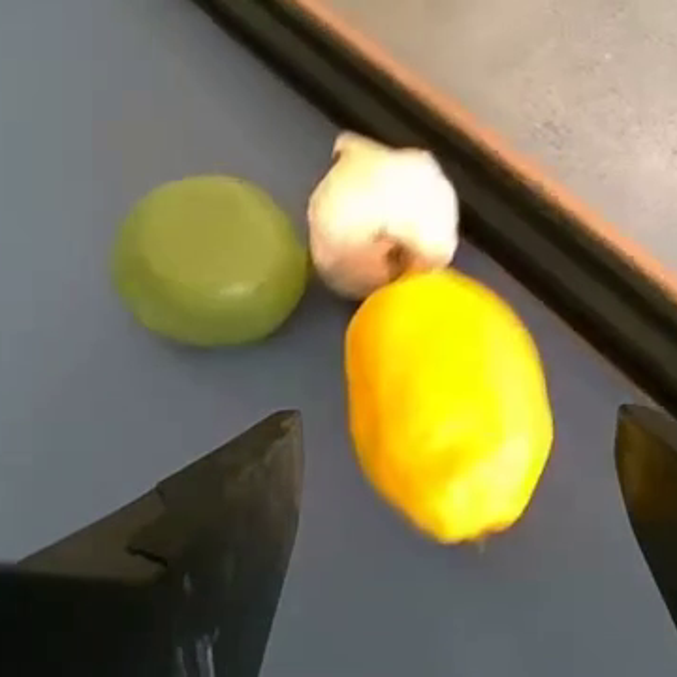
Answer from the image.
If the lime moves to the left, does it get farther from the gripper? yes
Tell me: which way should the gripper move sideways to line up with the garlic bulb, left or right? left
